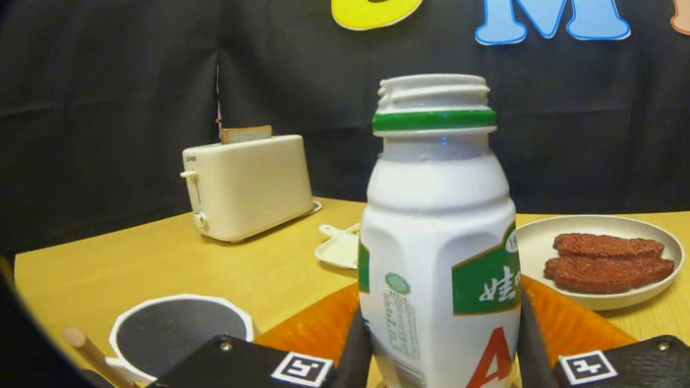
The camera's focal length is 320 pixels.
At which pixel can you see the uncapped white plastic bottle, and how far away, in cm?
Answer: (438, 250), 8.2cm
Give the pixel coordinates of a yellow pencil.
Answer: I don't see a yellow pencil.
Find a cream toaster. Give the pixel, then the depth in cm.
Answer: (249, 186), 49.8cm
